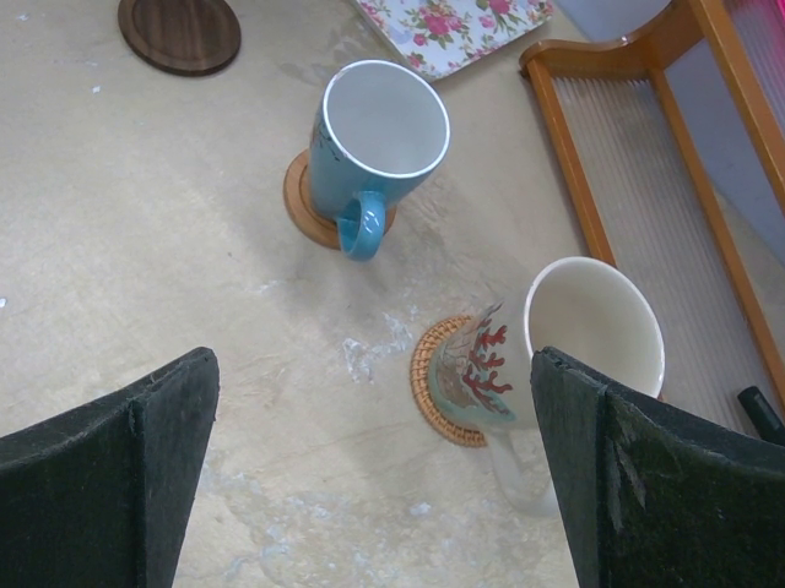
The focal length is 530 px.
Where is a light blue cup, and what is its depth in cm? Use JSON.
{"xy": [379, 146], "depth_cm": 36.7}
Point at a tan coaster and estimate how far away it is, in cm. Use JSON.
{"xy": [463, 435], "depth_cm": 39.1}
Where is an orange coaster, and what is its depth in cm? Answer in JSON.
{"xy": [318, 227], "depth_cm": 39.7}
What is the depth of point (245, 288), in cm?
37.2
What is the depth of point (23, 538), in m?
0.068
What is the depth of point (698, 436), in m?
0.083
